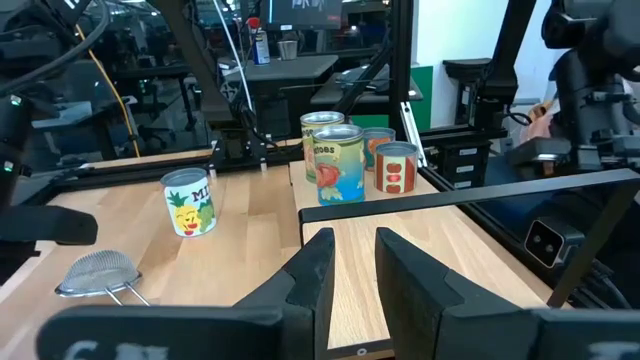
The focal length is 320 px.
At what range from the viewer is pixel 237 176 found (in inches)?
26.66

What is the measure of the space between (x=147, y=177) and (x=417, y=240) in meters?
0.577

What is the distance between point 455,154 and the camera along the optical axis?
2.525 feet

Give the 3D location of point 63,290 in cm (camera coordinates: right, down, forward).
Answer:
(-27.9, 11.6, 34.4)

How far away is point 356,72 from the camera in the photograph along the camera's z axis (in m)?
1.183

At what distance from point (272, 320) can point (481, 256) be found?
0.347 meters

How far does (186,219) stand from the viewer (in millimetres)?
468

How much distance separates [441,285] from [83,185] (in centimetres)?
78.7

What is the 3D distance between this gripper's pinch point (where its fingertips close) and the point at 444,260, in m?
0.256

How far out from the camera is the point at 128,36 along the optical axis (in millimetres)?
3081

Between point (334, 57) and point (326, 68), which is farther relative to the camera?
point (334, 57)

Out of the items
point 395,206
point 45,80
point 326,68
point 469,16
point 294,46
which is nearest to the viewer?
point 395,206

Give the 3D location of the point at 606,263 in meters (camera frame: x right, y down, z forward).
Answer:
(0.473, 0.135, 0.535)

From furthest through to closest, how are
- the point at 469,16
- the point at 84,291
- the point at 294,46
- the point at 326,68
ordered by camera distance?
the point at 469,16
the point at 294,46
the point at 326,68
the point at 84,291

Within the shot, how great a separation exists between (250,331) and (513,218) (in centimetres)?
54.3

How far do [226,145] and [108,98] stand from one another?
1.900 metres

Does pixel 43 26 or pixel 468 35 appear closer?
pixel 43 26

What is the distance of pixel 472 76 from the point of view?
314.8cm

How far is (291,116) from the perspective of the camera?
1093 millimetres

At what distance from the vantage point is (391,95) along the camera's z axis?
0.711 meters

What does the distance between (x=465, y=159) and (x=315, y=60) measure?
2.745ft

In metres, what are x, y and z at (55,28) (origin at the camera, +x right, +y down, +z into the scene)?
(-0.259, -0.150, 0.310)

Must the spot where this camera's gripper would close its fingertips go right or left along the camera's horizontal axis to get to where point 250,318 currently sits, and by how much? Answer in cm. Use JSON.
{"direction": "left", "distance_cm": 1.8}

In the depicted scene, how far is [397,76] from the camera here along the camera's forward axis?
2.241 feet

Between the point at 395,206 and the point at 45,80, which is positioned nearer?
the point at 395,206

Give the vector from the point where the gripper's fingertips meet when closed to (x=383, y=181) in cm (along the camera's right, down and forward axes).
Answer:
(7.7, -2.1, 35.7)

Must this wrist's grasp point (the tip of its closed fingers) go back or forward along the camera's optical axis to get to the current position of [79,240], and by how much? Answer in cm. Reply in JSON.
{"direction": "forward", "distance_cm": 15.9}
